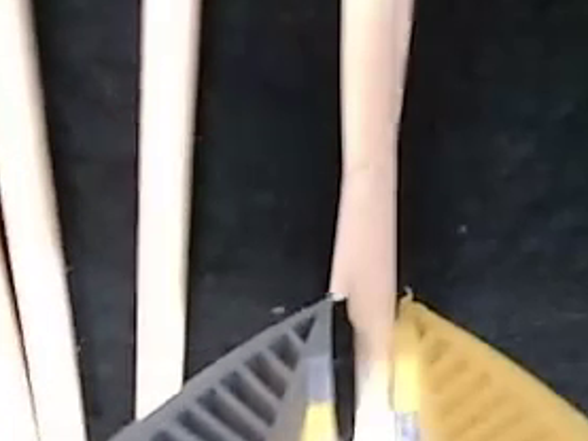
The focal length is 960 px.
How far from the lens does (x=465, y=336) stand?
121 millimetres

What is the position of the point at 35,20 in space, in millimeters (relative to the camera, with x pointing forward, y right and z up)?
(115, -30, 23)

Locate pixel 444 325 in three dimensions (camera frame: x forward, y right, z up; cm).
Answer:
(12.5, 2.0, -1.4)

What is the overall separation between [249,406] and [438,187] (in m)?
0.037

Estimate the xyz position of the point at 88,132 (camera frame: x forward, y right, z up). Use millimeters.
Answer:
(121, -25, 11)

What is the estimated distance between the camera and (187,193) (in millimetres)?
125

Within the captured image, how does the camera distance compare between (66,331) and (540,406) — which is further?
(66,331)

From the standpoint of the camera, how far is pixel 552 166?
0.121 meters

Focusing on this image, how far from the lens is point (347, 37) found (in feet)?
0.374

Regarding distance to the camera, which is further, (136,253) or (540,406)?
(136,253)

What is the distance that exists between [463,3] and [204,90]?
3.3cm

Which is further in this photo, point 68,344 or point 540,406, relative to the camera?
point 68,344

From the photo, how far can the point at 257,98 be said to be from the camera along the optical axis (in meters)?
0.118

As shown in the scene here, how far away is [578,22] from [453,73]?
1.6 centimetres

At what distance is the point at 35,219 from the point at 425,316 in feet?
0.168

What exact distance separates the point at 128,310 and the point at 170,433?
3.3 centimetres

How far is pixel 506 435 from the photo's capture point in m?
0.103

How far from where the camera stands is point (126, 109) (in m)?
0.120

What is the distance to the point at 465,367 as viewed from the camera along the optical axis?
11.6 cm

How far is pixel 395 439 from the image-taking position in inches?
5.21
